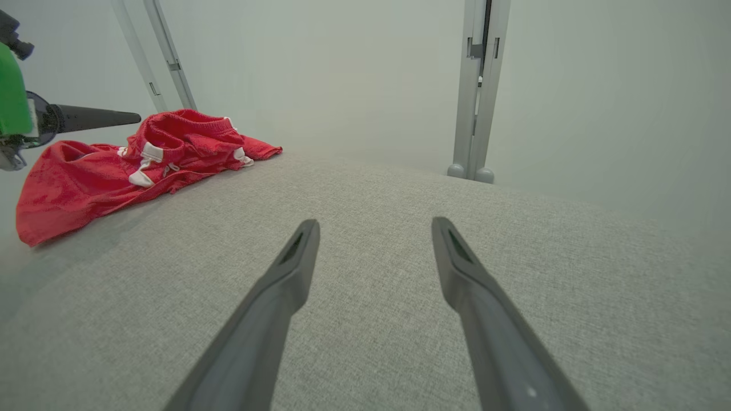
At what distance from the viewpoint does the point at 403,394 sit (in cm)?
14.2

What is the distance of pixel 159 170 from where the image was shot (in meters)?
0.353

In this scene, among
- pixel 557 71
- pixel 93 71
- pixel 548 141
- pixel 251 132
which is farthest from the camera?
pixel 251 132

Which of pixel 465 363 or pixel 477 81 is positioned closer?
pixel 465 363

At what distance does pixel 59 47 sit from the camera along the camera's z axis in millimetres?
653

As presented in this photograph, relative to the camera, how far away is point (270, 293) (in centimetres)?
7.5

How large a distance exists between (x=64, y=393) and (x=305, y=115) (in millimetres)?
785

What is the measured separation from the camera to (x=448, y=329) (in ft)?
0.555

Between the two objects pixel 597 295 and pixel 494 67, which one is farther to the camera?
pixel 494 67

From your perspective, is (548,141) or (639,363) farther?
(548,141)

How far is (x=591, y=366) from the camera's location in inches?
5.70

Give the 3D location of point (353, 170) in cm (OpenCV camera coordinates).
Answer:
(-1.6, -4.7, 38.6)

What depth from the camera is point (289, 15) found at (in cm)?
70.3

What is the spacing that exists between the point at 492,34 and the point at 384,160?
14.62 inches

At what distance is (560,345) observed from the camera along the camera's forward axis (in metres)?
0.155

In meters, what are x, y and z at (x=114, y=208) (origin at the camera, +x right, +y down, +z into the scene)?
(-0.309, 0.004, 0.339)

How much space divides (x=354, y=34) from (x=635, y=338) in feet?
2.306

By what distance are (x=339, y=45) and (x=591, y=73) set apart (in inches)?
20.54

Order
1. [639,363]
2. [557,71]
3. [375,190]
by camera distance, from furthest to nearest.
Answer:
[557,71]
[375,190]
[639,363]

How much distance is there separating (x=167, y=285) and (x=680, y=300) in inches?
14.43

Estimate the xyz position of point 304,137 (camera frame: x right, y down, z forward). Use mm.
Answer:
(-195, -216, 897)

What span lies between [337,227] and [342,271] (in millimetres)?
58

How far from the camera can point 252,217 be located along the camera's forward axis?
0.963 feet
